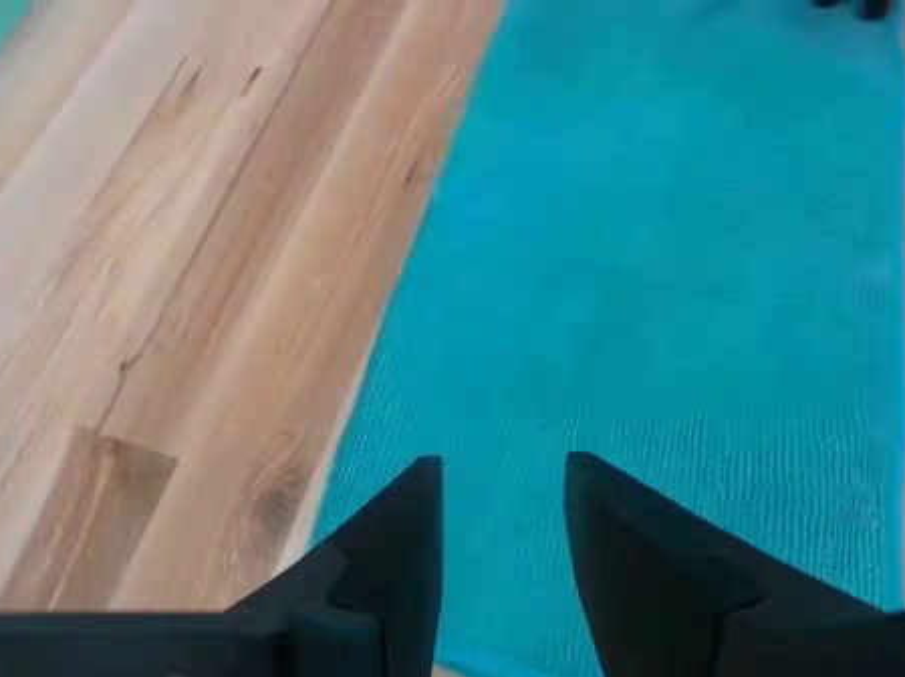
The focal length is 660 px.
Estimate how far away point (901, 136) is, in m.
0.213
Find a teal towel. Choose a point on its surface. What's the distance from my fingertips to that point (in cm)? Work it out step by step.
Where the fingertips would meet: pixel (499, 483), depth ≈ 11.0 cm
Teal towel: pixel (645, 315), depth ≈ 19.8 cm
Ahead = object depth − fingertip depth = 19.8 − 11.0 = 8.8 cm
Right of the fingertips ≈ 5.3 cm
Down from the fingertips ≈ -3.6 cm
Total distance = √(ahead² + right² + down²) = √(8.8² + 5.3² + (-3.6)²) = 10.9 cm
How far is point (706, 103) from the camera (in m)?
0.225
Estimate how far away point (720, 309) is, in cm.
19.5
